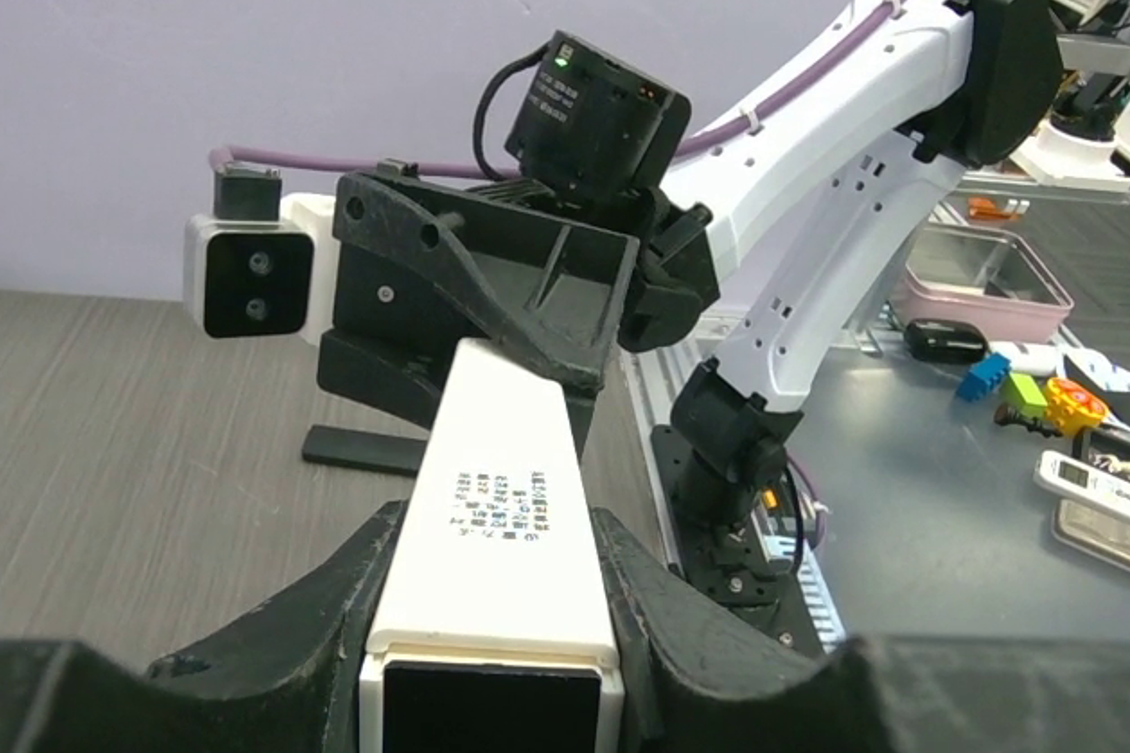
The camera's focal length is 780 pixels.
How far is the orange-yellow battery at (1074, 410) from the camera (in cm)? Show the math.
Real span: about 6.1 cm
Opposite edges: (1047, 382), (1091, 427)
Apparent span = sqrt((1091 - 1047)^2 + (427 - 382)^2) = 63 px
Distance from the camera = focal length * real span / apparent span = 780 * 6.1 / 63 = 75.5 cm
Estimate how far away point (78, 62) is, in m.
0.693
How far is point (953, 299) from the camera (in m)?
0.898
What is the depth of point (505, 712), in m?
0.084
